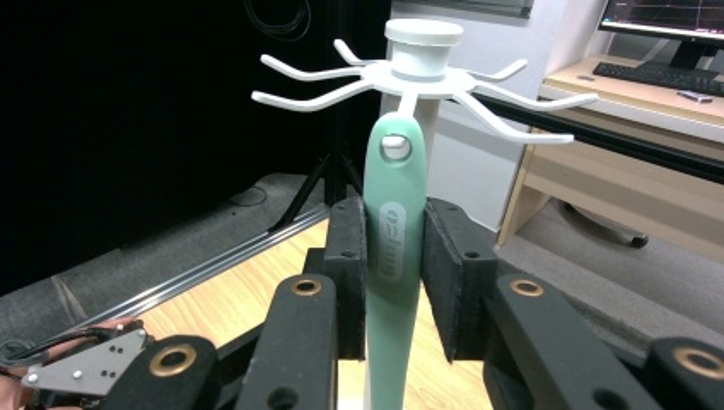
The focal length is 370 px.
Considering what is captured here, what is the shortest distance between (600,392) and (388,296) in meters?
0.073

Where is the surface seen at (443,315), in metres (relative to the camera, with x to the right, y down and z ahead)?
(0.019, 0.025, 0.085)

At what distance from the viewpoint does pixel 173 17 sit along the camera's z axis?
1.154 m

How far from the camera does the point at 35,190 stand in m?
1.075

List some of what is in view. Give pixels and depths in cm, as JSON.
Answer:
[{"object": "handle", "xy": [393, 257], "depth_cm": 10.9}]

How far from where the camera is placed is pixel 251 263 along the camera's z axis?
0.635m

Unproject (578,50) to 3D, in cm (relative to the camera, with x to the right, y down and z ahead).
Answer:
(78.0, -55.8, 131.8)

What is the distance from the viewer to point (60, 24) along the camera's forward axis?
3.154ft

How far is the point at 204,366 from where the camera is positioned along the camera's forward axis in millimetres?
55

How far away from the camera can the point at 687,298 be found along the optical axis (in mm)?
1366

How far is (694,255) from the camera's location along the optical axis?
1.572 metres

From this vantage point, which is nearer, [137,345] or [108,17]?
[137,345]

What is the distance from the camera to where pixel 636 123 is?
1.079 meters

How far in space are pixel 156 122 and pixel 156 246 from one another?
1.701 ft

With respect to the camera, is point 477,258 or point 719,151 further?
point 719,151

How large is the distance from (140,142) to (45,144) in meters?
0.255

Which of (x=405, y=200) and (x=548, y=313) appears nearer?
(x=548, y=313)

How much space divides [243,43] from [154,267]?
35.45 inches
